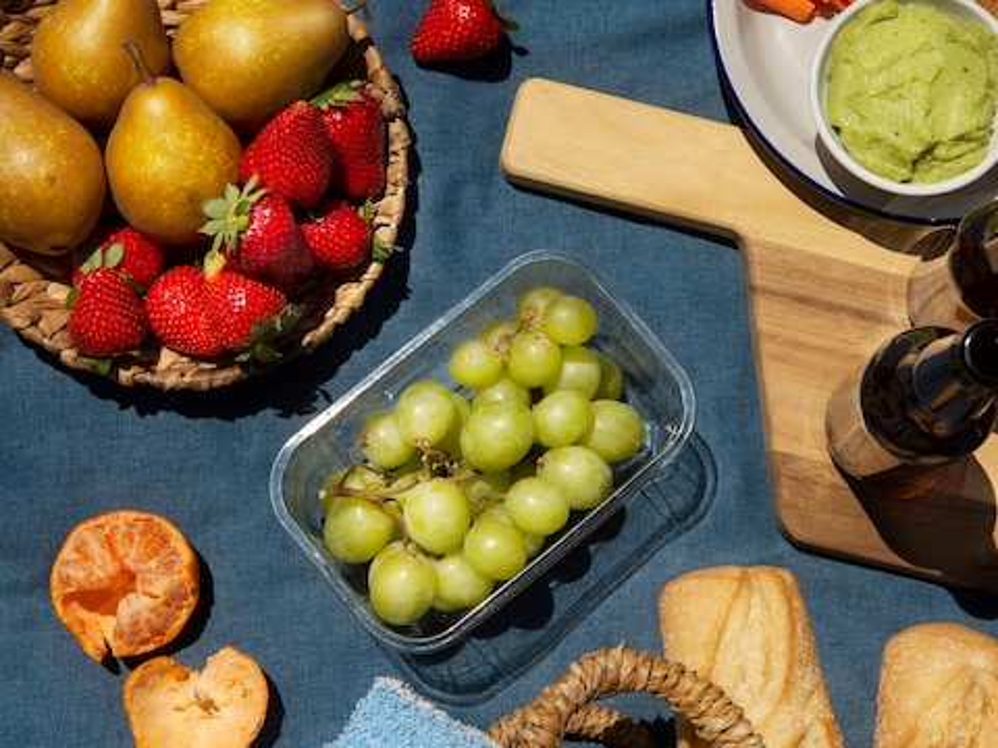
[request] Report the depth value at the bunch of grapes located at (x=483, y=460).
[reply] 32.3 inches
[request] Distance of the baguette located at (x=762, y=684) from the lens?
[reply] 33.7 inches
[request] If I'm looking through this camera, how far away is the clear plastic container located at (x=429, y=362)?
[reply] 34.5 inches
[request] what depth is the dark glass bottle located at (x=924, y=397) at
[reply] 31.5 inches
[request] Give the 3D distance separating point (x=287, y=254) and the baguette located at (x=762, y=684).
[reply] 11.1 inches
[request] Along the viewing direction, how far away is the pear located at (x=169, y=158)?
[reply] 31.6 inches
[request] Estimate the distance between the camera and point (x=595, y=447).
[reply] 33.1 inches
[request] distance between the pear located at (x=169, y=158) and the dark glass bottle located at (x=924, y=397)?
[reply] 13.1 inches
